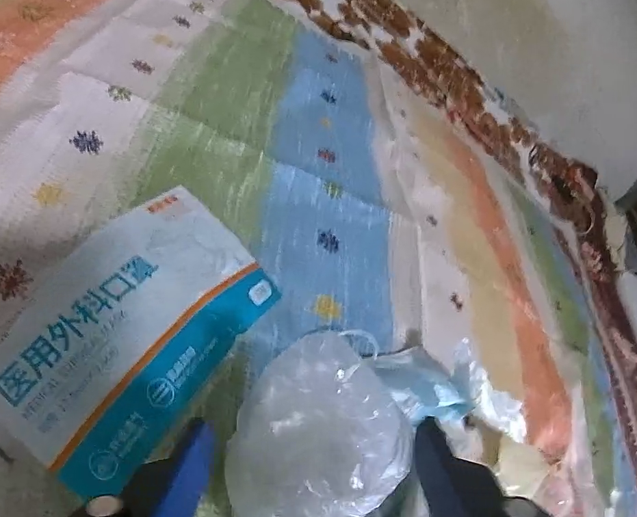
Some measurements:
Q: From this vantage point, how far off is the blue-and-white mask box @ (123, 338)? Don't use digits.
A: Sixteen centimetres.
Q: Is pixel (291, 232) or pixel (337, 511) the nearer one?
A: Pixel (337, 511).
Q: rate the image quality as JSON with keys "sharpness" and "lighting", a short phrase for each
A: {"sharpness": "somewhat soft, small print is hard to read", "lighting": "bright enough to see the objects, with glare on the plastic"}
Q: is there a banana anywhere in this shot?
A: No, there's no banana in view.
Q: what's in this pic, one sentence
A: A wrist or gripper camera view of a colorful striped cloth with a blue-and-white packet with Chinese text, a crumpled clear plastic bag and other crumpled plastic scraps on it, with dark gripper tips at the bottom edge.
